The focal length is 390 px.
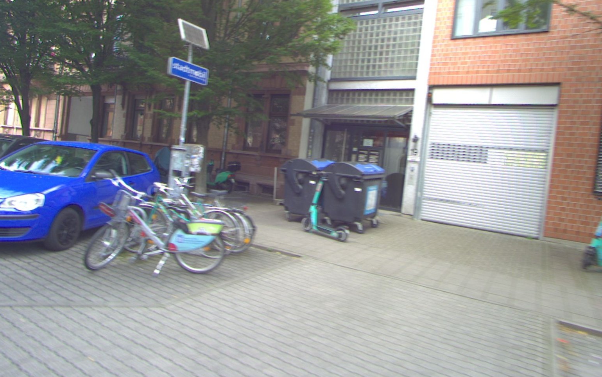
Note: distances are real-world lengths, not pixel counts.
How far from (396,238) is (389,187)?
5830 mm

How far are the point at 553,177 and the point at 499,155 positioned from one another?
1336 mm

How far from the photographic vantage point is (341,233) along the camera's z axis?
7.25 metres

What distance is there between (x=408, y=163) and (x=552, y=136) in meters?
3.60

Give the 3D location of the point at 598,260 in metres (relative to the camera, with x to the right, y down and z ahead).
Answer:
(5.19, 1.20, 6.66)

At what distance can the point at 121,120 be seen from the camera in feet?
60.8

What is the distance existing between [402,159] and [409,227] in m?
4.47

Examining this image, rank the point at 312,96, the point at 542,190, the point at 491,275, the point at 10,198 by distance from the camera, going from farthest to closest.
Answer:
the point at 312,96, the point at 542,190, the point at 491,275, the point at 10,198

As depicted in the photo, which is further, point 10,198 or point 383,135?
point 383,135

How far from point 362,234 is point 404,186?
5.67 meters

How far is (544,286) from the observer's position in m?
5.52

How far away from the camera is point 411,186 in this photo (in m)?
11.1

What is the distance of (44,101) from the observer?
903 inches

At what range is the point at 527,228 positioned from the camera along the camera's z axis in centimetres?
971

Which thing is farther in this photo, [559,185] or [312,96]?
[312,96]

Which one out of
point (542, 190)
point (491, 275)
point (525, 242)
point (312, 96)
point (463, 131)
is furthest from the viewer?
point (312, 96)

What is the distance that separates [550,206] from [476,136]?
247 cm

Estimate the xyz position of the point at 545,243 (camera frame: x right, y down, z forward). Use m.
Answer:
(5.70, 1.23, 8.92)

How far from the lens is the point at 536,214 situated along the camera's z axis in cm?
965

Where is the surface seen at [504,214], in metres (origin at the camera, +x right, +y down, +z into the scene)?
(5.34, 0.66, 10.02)

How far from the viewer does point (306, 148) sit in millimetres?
13078

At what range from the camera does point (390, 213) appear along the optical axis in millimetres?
11755

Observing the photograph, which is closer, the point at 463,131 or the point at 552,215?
the point at 552,215
